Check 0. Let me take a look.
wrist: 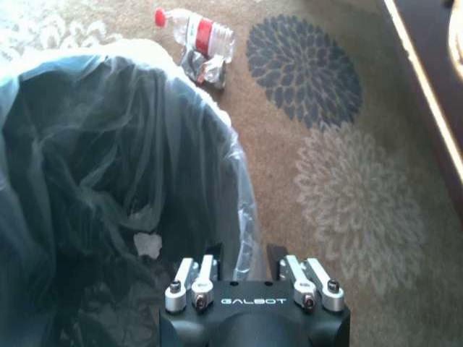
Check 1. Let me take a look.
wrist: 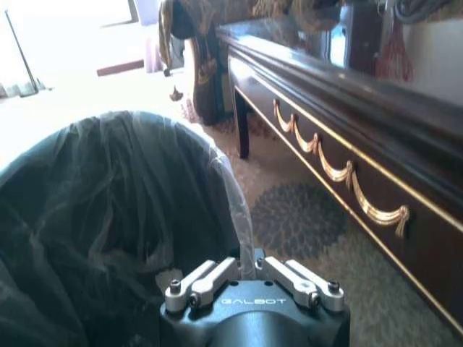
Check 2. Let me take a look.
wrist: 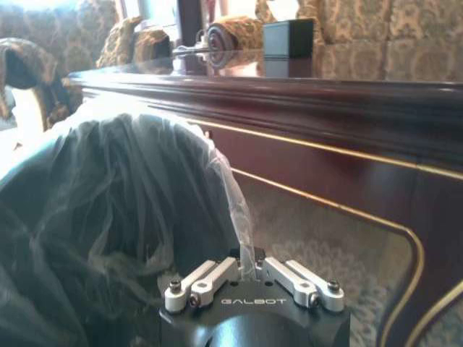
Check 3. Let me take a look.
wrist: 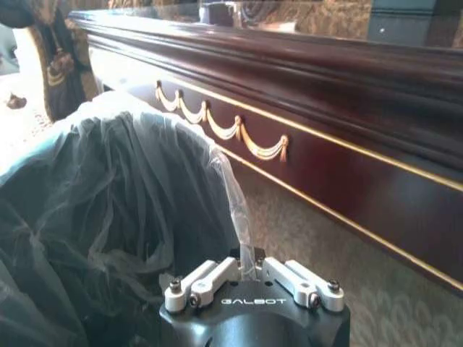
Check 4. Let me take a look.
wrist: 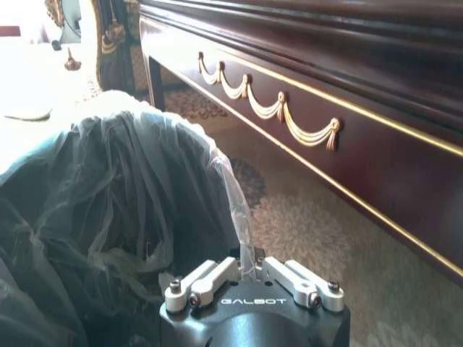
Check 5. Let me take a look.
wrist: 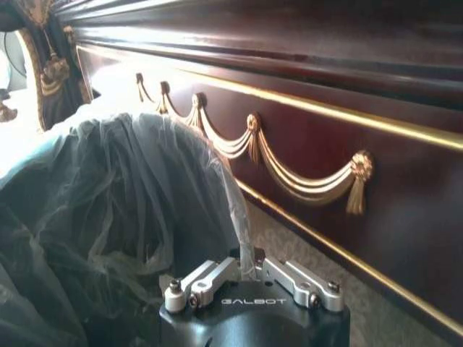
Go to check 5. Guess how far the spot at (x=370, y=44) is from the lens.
The estimated depth of the spot at (x=370, y=44) from the camera is 0.152 m.
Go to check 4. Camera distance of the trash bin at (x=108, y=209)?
The trash bin at (x=108, y=209) has a depth from the camera of 0.217 m.
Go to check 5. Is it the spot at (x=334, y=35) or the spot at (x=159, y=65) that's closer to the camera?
Checking the spot at (x=334, y=35) against the spot at (x=159, y=65), the one with less depth is the spot at (x=334, y=35).
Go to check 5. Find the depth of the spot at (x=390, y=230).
The depth of the spot at (x=390, y=230) is 0.176 m.
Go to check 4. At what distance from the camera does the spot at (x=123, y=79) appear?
The spot at (x=123, y=79) sits 1.469 m from the camera.
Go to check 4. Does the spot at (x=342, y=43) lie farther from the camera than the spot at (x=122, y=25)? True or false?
false
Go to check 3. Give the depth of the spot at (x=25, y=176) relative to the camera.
The camera sees the spot at (x=25, y=176) at a depth of 0.182 m.
